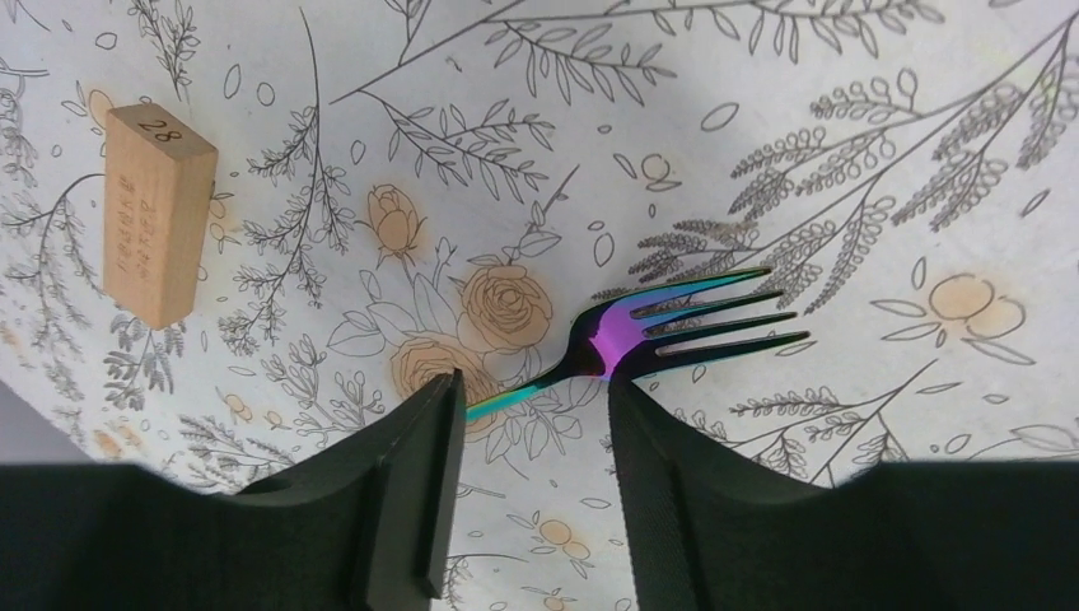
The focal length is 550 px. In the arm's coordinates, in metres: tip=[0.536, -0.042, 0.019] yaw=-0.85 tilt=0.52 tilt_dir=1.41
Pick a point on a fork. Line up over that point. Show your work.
Fork: pixel (620, 331)
Going straight down, the gripper lands at: (544, 365)
Offset right in the image ~ 0.021 m
Offset up in the image ~ 0.016 m
Image right, in the arm's axes = (cos(yaw), sin(yaw)) = (cos(-0.85), sin(-0.85)) = (0.660, -0.751)
Image up, in the arm's axes = (-sin(yaw), cos(yaw)) = (0.751, 0.660)
Move = offset right * image right + offset up * image up = 0.021 * (0.660, -0.751) + 0.016 * (0.751, 0.660) = (0.026, -0.005) m
Goal = tip + move = (0.536, -0.042) + (0.026, -0.005) = (0.562, -0.047) m
Length of the move = sqrt(0.026**2 + (-0.005)**2) = 0.026 m
Already lined up (within 0.02 m)? 0.026 >= 0.02, so no
